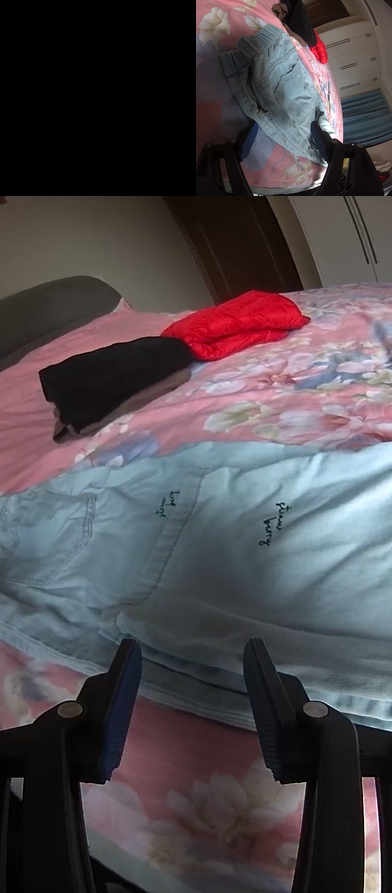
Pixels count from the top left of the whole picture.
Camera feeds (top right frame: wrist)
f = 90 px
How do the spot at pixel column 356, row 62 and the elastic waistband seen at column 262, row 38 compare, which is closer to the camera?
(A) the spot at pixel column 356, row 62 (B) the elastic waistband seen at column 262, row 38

(B) the elastic waistband seen at column 262, row 38

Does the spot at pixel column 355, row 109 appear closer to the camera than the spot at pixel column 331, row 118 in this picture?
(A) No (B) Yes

(A) No

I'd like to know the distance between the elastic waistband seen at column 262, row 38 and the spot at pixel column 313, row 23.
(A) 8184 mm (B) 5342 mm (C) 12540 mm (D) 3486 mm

(D) 3486 mm

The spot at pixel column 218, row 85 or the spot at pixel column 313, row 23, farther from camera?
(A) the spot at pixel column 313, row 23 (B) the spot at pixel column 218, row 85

(A) the spot at pixel column 313, row 23

